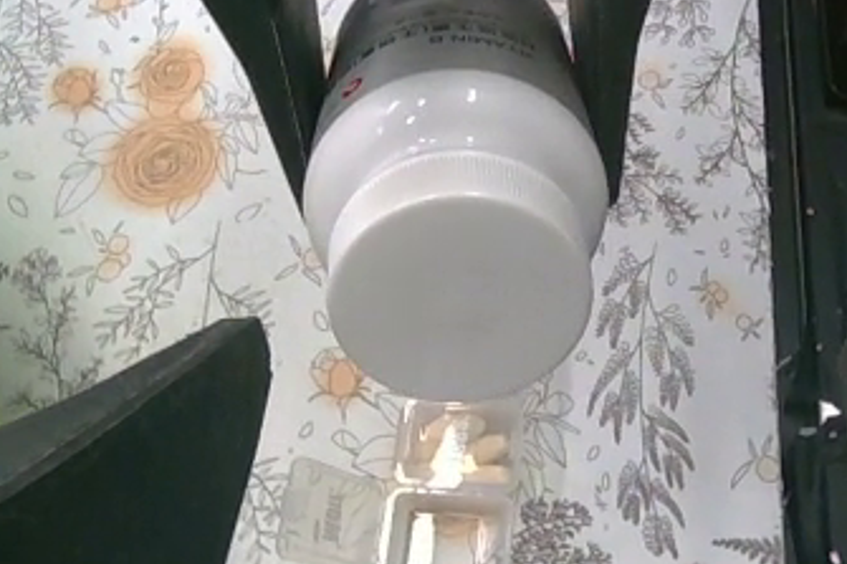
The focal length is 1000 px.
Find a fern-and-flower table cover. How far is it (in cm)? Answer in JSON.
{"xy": [31, 77], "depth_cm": 40.7}
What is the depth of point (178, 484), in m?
0.113
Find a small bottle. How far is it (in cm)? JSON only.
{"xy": [458, 178], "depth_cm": 13.7}
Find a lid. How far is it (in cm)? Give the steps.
Location: (458, 261)
Edges: (329, 276), (590, 276)
Size in the image = 590 - 329 = 261 px
Actual size ≈ 3.7 cm
Distance = focal length * actual size / size in the image = 1000 * 3.7 / 261 = 14.2 cm
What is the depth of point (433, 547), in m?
0.319
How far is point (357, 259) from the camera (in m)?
0.138
